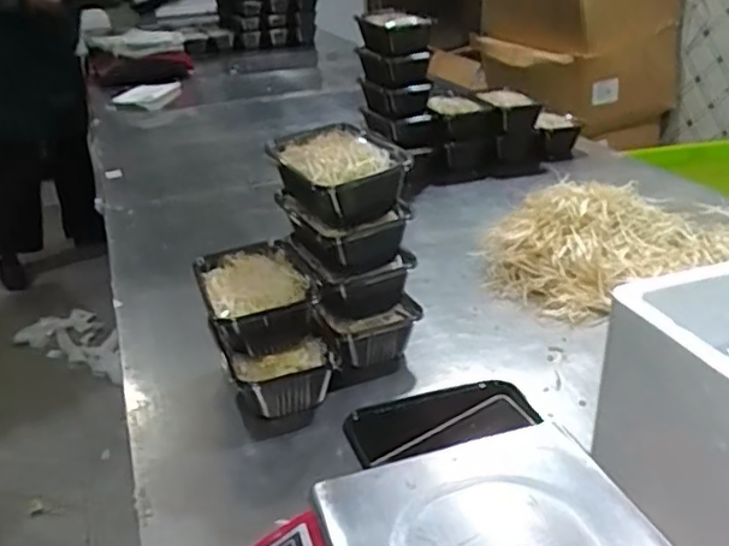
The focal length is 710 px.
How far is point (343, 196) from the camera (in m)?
0.810
